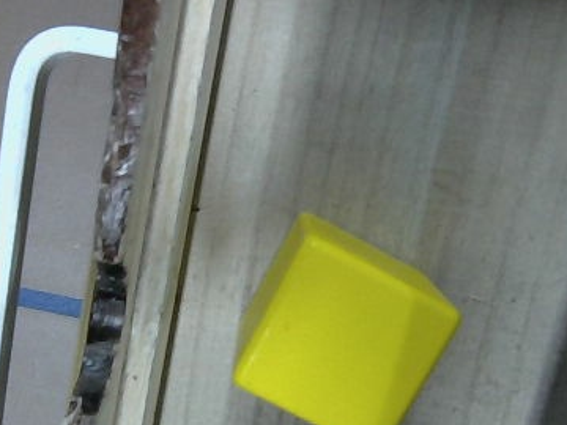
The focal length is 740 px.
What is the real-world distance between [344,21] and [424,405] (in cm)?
13.2

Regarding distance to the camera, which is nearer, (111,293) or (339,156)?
(111,293)

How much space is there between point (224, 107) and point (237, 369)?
0.084 metres

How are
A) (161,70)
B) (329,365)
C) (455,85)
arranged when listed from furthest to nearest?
(455,85) → (329,365) → (161,70)

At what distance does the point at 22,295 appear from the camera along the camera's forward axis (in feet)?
1.231

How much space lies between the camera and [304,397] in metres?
0.203

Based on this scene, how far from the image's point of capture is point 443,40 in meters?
0.232

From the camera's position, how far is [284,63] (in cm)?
23.3

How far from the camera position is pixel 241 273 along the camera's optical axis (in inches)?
9.69

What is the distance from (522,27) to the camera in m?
0.231

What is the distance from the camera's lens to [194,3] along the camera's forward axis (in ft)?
0.631

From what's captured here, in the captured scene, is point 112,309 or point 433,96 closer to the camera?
point 112,309

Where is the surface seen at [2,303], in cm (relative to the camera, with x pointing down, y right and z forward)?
(2.6, -8.2, 21.2)

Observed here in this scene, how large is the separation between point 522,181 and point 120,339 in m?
0.136

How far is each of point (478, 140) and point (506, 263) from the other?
0.042 m

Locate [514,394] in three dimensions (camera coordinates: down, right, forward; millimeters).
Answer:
(62, 79, 254)

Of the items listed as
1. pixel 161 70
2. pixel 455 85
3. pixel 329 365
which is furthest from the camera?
pixel 455 85

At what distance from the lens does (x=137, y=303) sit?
200mm

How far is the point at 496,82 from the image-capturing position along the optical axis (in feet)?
0.768

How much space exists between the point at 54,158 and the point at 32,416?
0.454 ft

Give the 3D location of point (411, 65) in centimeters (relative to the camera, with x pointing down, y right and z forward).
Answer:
(-4.7, 4.0, 23.4)

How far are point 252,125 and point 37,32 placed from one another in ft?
0.563

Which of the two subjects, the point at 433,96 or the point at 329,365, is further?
the point at 433,96
